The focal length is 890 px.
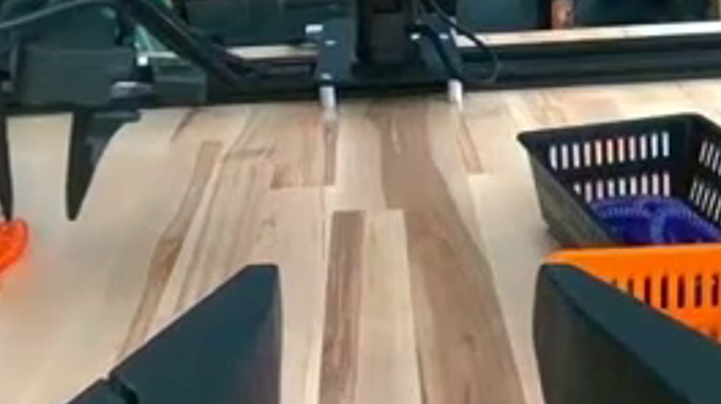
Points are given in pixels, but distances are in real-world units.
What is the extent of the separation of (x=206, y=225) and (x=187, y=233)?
1.3 centimetres

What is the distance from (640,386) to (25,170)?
0.641m

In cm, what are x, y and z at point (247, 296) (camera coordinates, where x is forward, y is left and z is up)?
(9.6, 1.2, -1.0)

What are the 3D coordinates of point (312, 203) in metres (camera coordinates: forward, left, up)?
(0.574, 0.031, 0.000)

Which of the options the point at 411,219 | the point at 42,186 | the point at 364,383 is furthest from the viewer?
the point at 42,186

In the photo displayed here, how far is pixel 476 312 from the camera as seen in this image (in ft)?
1.464

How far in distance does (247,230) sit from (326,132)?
0.176 m

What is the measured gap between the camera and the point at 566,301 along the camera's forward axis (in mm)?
95

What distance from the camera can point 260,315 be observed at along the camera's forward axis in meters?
0.091

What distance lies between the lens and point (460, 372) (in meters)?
0.403

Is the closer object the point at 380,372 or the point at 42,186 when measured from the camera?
the point at 380,372

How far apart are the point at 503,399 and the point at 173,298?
0.613ft

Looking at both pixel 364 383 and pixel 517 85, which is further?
pixel 517 85

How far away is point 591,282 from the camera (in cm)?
10.0

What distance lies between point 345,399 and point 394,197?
0.207 meters

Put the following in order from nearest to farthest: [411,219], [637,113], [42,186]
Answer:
[411,219]
[42,186]
[637,113]

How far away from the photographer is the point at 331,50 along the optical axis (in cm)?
80.9

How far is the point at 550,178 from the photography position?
46.7 centimetres

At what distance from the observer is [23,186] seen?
2.063 ft

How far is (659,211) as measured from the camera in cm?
46.1

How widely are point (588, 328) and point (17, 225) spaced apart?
1.702 feet

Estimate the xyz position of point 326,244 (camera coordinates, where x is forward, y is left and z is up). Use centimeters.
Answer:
(52.2, 2.1, -2.4)
